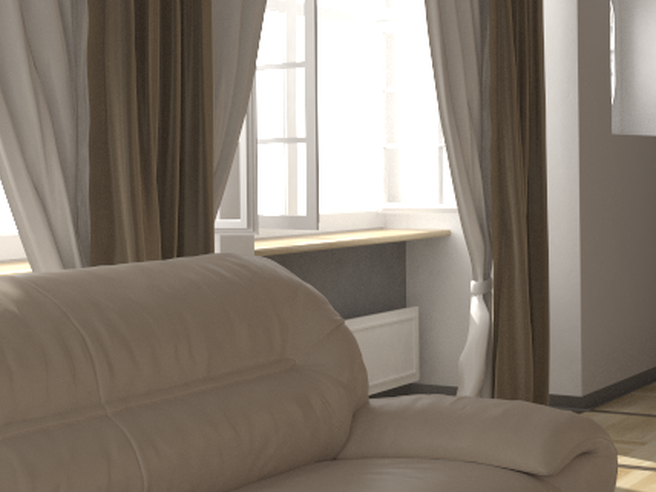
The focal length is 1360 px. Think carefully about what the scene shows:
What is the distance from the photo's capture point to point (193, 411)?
2.69 meters

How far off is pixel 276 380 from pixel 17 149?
37.5 inches

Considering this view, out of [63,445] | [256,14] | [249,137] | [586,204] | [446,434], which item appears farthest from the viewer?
[586,204]

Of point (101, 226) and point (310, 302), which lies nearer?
point (310, 302)

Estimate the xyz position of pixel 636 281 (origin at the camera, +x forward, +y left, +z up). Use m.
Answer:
(6.69, -1.53, -0.18)

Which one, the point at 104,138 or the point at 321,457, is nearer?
the point at 321,457

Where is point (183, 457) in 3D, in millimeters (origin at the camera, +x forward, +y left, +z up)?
(2599, 270, -395)

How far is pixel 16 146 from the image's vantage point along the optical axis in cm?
340

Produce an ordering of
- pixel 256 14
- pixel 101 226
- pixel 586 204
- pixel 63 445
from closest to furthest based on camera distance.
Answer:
pixel 63 445 → pixel 101 226 → pixel 256 14 → pixel 586 204

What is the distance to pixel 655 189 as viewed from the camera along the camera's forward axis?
272 inches

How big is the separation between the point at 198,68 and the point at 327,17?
2.36m

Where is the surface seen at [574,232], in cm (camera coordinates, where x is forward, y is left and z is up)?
(607, -111, 6)

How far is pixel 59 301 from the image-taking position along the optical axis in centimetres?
260

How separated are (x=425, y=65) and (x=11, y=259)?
101 inches

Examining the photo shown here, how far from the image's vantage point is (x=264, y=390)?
114 inches

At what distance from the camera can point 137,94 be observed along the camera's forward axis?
3.65 m

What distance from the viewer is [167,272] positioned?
9.70 ft

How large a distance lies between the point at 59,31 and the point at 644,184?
4.00m

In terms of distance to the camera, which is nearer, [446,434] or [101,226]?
[446,434]

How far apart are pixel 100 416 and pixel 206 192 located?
1419mm

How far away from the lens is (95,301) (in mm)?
2676

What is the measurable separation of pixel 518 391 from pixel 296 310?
106 inches

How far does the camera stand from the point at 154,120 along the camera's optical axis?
3.78 metres
